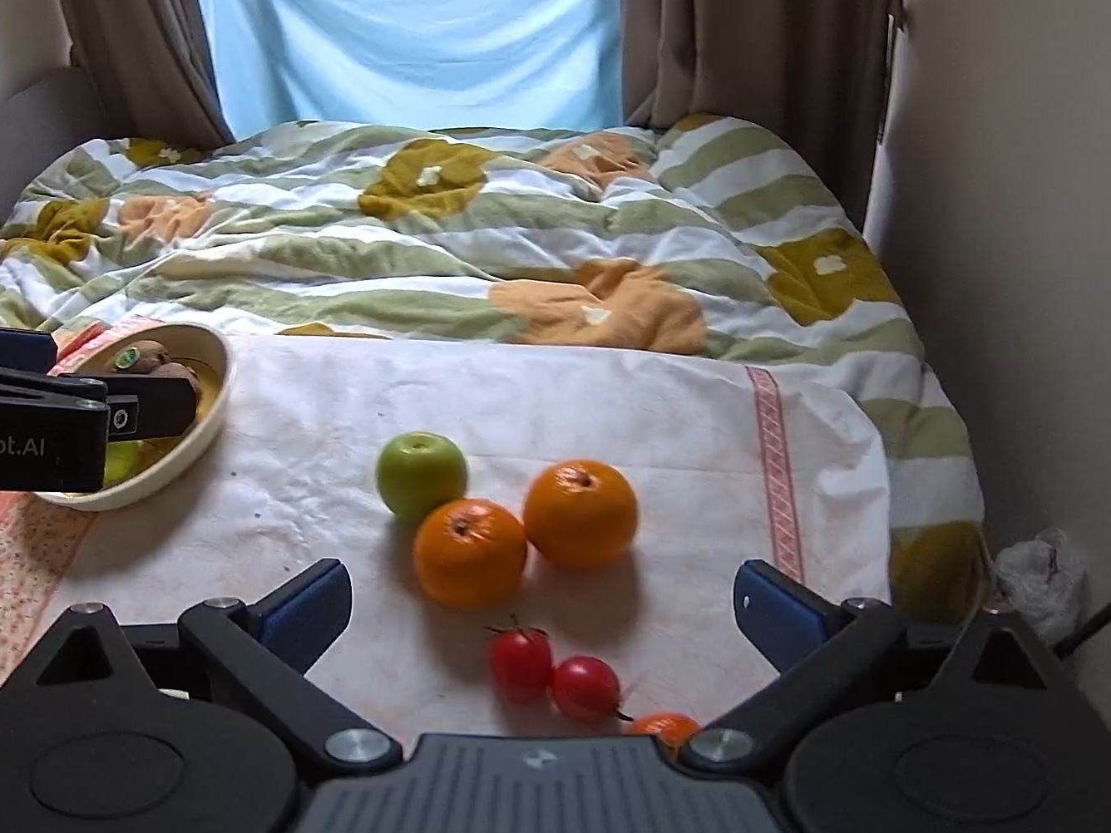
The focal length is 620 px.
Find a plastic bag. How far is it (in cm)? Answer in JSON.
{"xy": [1039, 573], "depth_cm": 56.0}
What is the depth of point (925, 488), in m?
0.538
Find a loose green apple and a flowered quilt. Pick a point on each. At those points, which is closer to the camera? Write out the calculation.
Loose green apple: at (418, 475), depth ≈ 32.8 cm
Flowered quilt: at (445, 239), depth ≈ 93.3 cm
Depths: 32.8 < 93.3
Closer to the camera: loose green apple
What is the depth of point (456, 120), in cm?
149.0
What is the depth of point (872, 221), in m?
1.253
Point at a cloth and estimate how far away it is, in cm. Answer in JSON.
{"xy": [330, 424], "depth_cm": 41.6}
